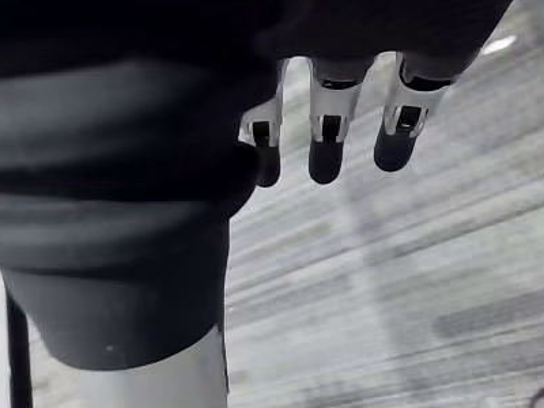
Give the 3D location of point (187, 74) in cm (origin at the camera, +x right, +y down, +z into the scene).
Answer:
(-0.9, -1.3, 4.4)

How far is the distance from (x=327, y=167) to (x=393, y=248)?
1.604 ft

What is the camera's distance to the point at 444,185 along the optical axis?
634mm

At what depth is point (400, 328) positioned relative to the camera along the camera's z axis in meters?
0.593

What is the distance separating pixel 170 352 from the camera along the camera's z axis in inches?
2.19

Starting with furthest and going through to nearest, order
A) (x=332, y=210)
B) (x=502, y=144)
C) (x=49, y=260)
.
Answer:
(x=332, y=210) → (x=502, y=144) → (x=49, y=260)

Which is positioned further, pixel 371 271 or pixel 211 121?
pixel 371 271

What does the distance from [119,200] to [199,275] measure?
0.015m

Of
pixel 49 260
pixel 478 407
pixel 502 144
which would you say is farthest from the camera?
pixel 502 144

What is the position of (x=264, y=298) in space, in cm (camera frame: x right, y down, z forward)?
(-1.3, 17.1, 72.7)

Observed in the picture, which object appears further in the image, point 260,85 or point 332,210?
point 332,210

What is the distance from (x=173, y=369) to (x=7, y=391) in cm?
109.6

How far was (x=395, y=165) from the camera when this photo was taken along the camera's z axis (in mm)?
182

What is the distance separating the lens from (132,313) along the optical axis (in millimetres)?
52

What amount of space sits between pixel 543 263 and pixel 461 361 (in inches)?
6.57

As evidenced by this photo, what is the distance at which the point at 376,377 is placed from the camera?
0.587 metres

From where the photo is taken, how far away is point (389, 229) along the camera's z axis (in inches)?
25.70

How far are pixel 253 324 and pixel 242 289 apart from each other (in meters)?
0.072

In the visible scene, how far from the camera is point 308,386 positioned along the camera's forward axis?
0.634 metres

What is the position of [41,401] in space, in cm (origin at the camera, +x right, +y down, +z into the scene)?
(-56.7, 48.5, 94.5)

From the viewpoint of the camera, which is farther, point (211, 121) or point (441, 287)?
point (441, 287)

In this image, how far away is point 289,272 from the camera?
0.716 m

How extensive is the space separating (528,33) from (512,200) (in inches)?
10.27
